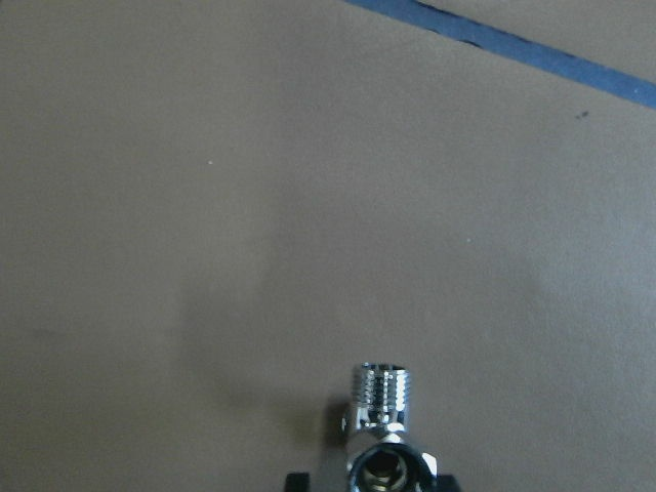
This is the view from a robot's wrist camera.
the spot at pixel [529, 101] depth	0.192 m
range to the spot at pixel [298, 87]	0.192 m
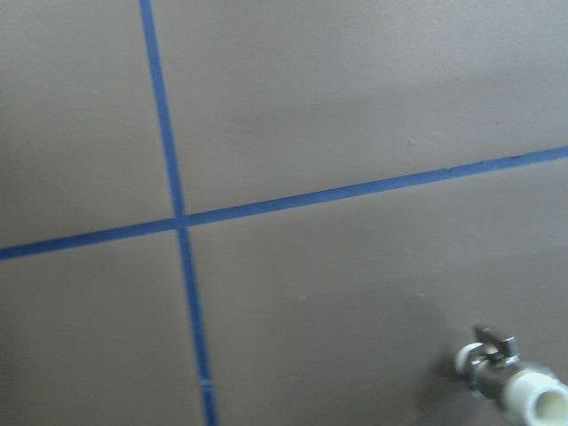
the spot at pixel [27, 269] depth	0.336 m
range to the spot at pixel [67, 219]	0.341 m
